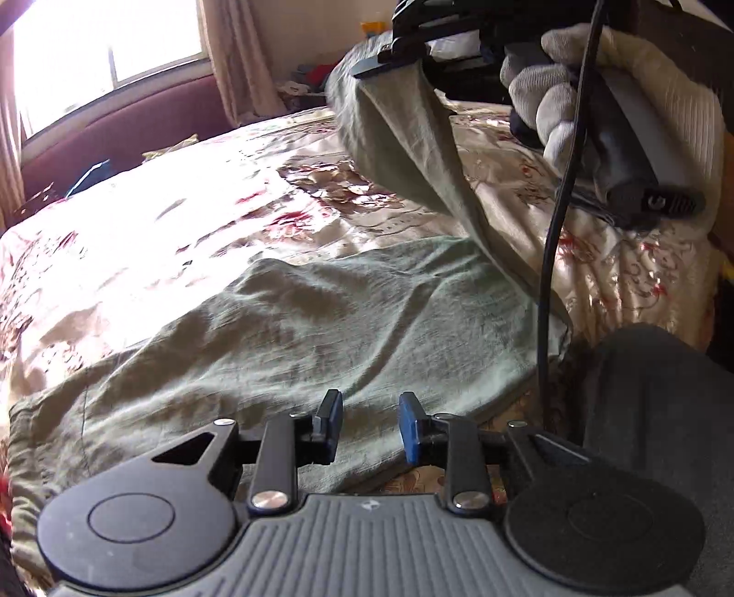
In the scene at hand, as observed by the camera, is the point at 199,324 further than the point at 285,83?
No

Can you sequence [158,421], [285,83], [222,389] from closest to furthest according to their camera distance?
[158,421]
[222,389]
[285,83]

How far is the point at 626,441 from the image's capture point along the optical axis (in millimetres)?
179

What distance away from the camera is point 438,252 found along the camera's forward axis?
13.83 inches

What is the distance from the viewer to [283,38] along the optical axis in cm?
163.7

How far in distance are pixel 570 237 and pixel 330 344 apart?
1.110ft

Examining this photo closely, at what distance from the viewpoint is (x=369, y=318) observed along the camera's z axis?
297 millimetres

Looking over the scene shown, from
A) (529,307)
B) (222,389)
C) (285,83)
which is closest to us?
(222,389)

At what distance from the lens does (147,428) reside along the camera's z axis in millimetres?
200

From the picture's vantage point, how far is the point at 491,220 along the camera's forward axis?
1.343 ft

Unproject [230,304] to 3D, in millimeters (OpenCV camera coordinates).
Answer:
(-121, -12, 283)

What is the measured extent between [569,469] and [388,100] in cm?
21.5

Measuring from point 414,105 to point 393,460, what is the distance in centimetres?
22.1

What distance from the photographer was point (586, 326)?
30.6cm

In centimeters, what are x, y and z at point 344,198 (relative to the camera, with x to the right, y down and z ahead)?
(-3.6, -17.5, 48.2)

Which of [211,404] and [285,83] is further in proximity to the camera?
[285,83]

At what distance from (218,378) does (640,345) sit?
0.344m

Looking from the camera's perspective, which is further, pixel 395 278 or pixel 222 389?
pixel 395 278

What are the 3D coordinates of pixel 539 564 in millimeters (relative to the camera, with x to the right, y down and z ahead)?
(27, 39, 39)

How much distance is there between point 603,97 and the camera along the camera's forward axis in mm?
93

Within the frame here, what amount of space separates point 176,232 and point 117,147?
1763 mm

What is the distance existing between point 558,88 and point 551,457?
140 millimetres

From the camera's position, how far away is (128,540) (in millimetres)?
39
